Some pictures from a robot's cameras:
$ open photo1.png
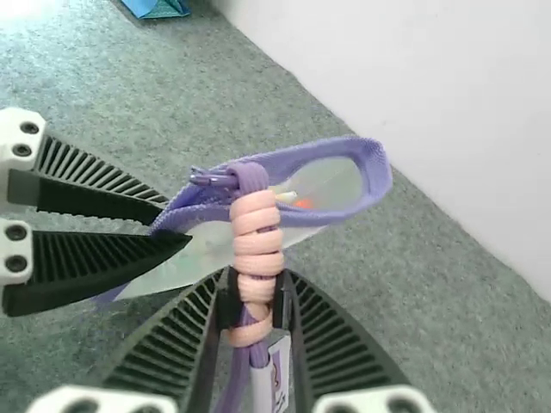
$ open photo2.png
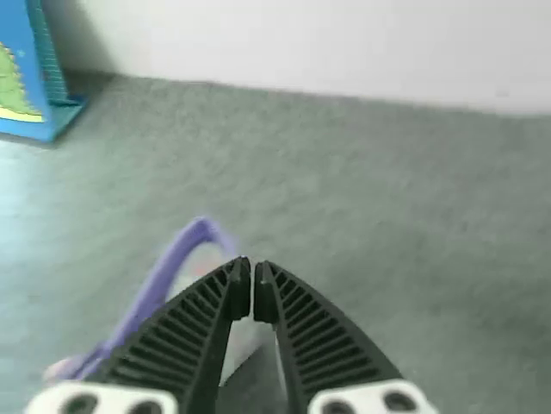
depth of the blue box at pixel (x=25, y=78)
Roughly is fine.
Approx. 481 millimeters.

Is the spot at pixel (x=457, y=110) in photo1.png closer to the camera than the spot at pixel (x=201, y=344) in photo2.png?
No.

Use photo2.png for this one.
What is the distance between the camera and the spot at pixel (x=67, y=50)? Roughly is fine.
Approx. 552 millimeters.

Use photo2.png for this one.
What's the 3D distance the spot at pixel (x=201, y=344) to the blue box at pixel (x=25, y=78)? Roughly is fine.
Approx. 526 millimeters.

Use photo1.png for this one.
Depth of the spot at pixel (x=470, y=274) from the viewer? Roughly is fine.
Approx. 462 millimeters.

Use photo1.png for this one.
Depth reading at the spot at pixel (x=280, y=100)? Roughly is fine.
Approx. 523 millimeters.

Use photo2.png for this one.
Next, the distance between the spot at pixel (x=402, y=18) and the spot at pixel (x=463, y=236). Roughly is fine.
Approx. 218 millimeters.

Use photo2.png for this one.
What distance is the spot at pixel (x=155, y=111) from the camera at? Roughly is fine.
Approx. 530 millimeters.

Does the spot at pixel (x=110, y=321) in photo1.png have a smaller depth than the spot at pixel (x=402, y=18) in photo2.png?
Yes.

